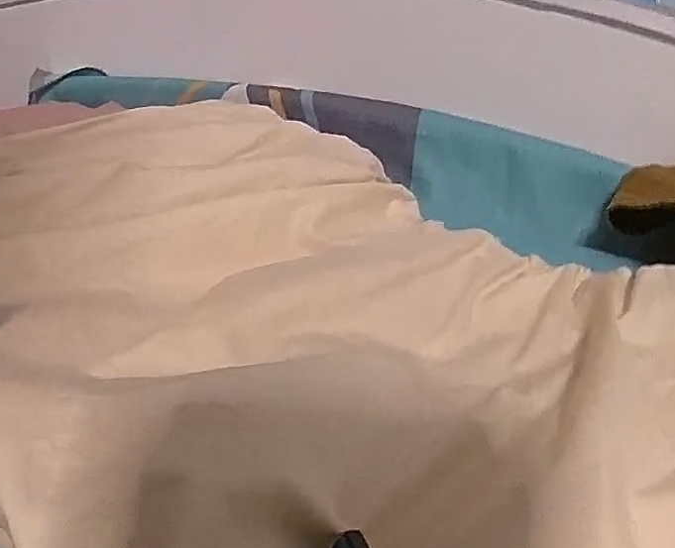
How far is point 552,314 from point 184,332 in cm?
11.8

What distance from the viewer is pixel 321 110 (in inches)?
18.77

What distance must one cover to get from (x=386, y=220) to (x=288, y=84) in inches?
11.72

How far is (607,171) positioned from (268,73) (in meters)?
0.28

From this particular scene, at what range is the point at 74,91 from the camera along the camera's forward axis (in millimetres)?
579

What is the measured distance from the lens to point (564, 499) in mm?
130

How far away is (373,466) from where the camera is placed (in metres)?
0.13

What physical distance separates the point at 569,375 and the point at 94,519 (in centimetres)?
13.6

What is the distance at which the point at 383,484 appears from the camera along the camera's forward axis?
0.416ft

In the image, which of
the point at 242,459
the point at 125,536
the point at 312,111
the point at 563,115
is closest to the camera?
the point at 125,536

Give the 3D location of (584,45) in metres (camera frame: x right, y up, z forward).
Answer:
(0.172, 0.160, 0.375)

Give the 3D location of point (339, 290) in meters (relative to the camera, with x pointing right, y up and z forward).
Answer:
(0.001, -0.005, 0.191)

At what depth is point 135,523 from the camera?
9.3 cm

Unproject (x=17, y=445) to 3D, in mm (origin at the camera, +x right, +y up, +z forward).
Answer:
(-60, -31, 101)

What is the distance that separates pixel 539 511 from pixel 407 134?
356 mm

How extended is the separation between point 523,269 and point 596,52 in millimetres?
248

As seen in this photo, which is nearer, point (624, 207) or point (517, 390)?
point (517, 390)

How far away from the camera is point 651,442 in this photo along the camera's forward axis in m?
0.14

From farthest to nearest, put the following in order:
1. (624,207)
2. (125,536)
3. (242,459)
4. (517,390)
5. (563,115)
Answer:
(563,115) > (624,207) > (517,390) > (242,459) > (125,536)

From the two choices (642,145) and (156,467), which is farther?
(642,145)

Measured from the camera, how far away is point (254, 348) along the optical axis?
16.7 cm

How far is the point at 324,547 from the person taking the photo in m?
0.10

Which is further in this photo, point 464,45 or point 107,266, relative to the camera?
point 464,45
